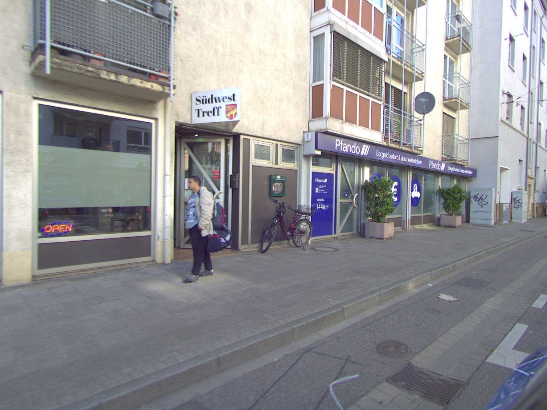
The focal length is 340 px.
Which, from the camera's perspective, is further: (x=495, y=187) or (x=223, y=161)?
(x=495, y=187)

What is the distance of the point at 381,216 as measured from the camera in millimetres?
10945

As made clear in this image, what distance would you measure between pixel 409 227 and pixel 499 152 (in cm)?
878

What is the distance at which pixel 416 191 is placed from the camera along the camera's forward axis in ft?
48.4

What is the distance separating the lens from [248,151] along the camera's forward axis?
775 centimetres

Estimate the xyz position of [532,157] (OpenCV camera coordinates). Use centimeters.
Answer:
(1808, -322, 2496)

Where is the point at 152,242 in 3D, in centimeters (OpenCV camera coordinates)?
(-222, 67, 613)

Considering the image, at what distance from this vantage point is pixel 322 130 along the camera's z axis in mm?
8875

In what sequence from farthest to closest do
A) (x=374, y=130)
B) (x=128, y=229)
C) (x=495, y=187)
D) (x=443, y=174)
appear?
(x=495, y=187)
(x=443, y=174)
(x=374, y=130)
(x=128, y=229)

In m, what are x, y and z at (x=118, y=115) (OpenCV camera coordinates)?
(-2.63, -1.45, 5.59)

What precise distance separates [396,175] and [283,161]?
6.41m

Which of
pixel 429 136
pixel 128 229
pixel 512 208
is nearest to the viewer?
pixel 128 229

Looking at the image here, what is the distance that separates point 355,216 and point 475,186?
11.3m

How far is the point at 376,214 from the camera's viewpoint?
1106 centimetres

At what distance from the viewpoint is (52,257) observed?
4.95m

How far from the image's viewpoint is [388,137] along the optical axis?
446 inches

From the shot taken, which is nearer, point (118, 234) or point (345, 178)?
point (118, 234)

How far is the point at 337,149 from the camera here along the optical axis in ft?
30.5

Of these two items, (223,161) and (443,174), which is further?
(443,174)

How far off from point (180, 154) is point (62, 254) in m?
3.37

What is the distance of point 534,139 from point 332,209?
923 inches

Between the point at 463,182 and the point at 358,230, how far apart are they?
37.0 ft

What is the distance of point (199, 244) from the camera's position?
16.9 ft
